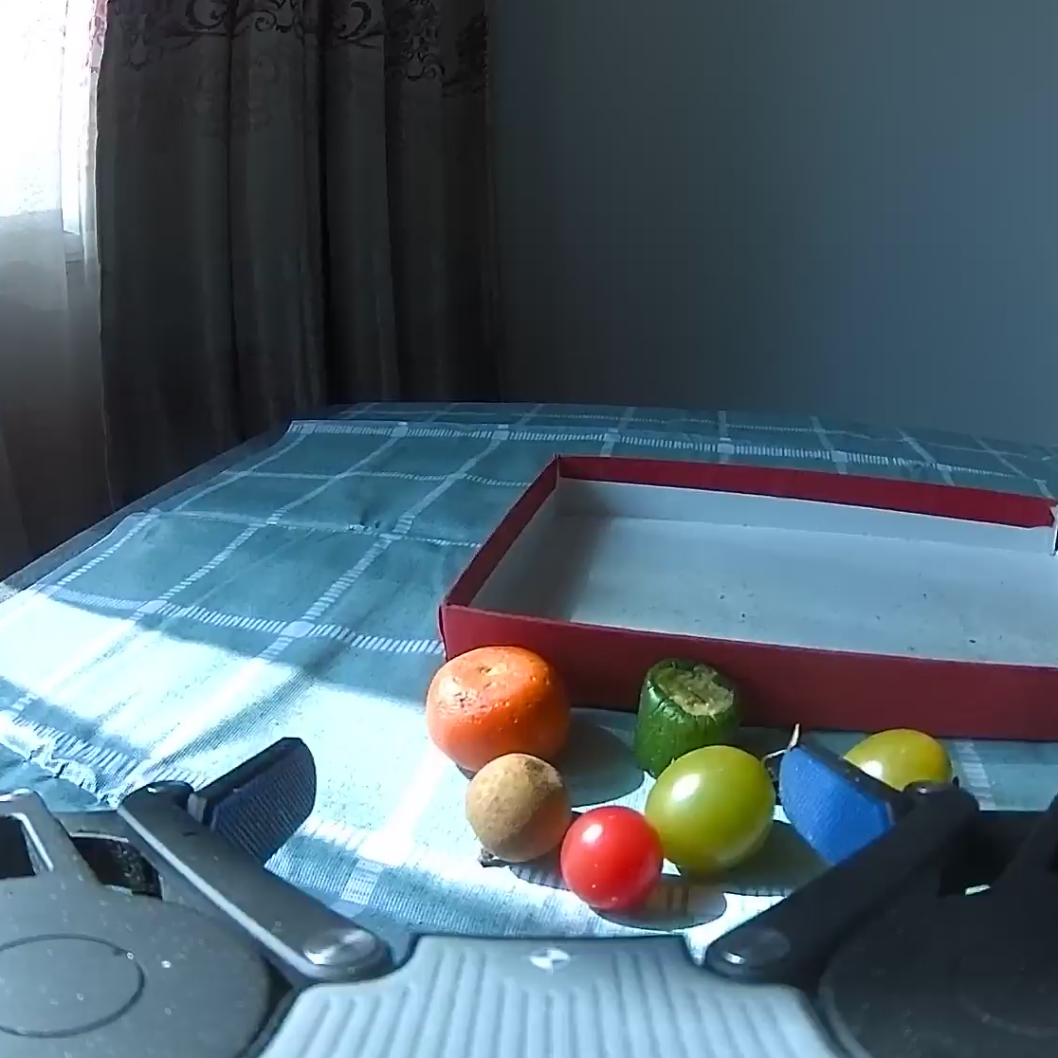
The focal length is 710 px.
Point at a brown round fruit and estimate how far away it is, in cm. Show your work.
Pixel: (518, 806)
Opposite edges: (472, 831), (562, 786)
Span in the image = √((562 − 472)² + (831 − 786)²) = 101 px
Actual span ≈ 2.7 cm
Depth = focal length × actual span ÷ span in the image = 710 × 2.7 ÷ 101 = 19.0 cm
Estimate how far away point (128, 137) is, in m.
0.647
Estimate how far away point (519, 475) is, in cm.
48.2
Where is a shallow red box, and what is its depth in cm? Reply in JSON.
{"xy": [833, 702], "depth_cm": 22.0}
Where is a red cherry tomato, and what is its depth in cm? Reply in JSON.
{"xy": [611, 858], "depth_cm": 15.9}
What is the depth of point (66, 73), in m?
0.513
